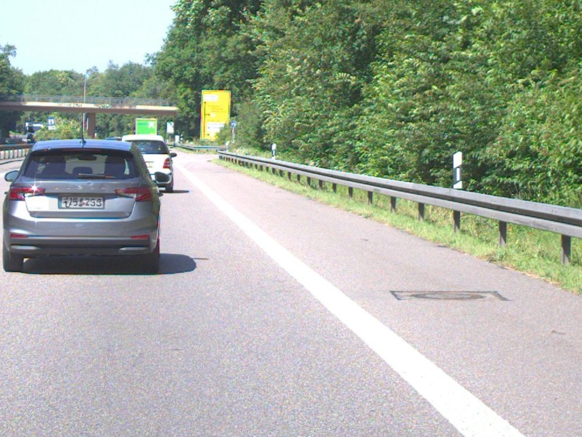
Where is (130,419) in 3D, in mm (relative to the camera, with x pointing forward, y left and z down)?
(10776, 863, 1070)

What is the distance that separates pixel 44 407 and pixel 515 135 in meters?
23.0

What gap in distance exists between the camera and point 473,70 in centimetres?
3719

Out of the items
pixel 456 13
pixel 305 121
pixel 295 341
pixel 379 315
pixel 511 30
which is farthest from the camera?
pixel 305 121

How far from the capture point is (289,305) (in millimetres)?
18256

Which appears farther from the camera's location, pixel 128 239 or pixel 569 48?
pixel 569 48

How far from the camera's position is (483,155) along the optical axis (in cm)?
3490

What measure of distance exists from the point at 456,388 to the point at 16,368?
9.52 feet

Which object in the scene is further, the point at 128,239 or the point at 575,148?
the point at 575,148

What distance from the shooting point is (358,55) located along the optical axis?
57.0 m

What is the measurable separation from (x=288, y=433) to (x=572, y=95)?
21.3 meters

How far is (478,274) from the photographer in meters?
22.3

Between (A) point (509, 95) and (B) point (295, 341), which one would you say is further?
(A) point (509, 95)

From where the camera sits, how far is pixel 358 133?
57.3 m

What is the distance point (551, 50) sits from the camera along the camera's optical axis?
3476 cm

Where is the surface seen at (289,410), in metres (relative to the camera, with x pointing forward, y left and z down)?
(11.20, 0.01, 1.06)

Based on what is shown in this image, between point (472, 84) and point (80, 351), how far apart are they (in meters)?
25.8

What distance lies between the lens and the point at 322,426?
10.7 metres

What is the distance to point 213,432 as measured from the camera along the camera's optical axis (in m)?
10.3

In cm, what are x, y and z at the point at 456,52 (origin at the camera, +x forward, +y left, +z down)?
(4063, -333, -332)

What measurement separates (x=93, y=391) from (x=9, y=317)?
15.5 ft

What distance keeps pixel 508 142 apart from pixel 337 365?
74.2ft

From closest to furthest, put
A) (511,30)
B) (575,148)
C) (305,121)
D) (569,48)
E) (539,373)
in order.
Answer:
(539,373)
(575,148)
(569,48)
(511,30)
(305,121)
